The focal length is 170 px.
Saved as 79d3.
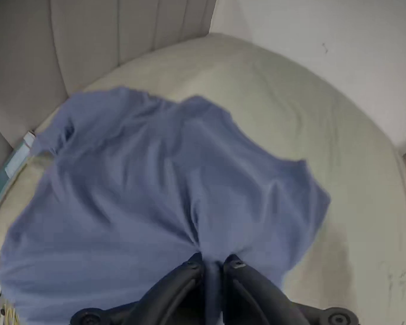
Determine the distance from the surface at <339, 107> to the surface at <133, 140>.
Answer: Estimated: 72 cm.
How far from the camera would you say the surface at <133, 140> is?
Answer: Roughly 20 cm from the viewpoint.
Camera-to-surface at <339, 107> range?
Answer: Approximately 51 cm.
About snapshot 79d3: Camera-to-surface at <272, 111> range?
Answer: 33 cm.
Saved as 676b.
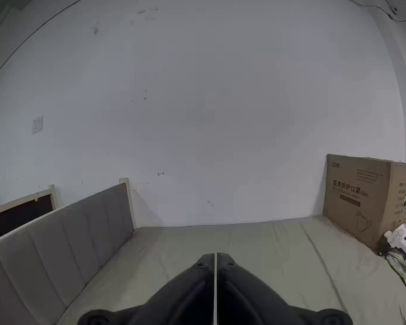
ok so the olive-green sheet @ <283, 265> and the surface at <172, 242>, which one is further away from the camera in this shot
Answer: It would be the surface at <172, 242>.
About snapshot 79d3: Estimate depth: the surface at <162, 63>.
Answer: 40 cm from the camera.
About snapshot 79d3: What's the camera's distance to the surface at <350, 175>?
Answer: Approximately 28 cm.
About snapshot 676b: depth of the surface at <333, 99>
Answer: Close to 102 cm.
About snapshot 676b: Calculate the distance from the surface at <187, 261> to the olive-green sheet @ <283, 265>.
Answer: It's about 46 cm.
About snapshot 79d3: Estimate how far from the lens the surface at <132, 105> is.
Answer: 24 cm, roughly.
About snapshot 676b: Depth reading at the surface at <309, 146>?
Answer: Looks like 108 cm.
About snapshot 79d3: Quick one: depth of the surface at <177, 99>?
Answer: 30 cm, roughly.
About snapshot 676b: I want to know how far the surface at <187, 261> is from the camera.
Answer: About 72 cm from the camera.
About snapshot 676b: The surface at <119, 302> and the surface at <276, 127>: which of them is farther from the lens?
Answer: I think the surface at <276, 127>.
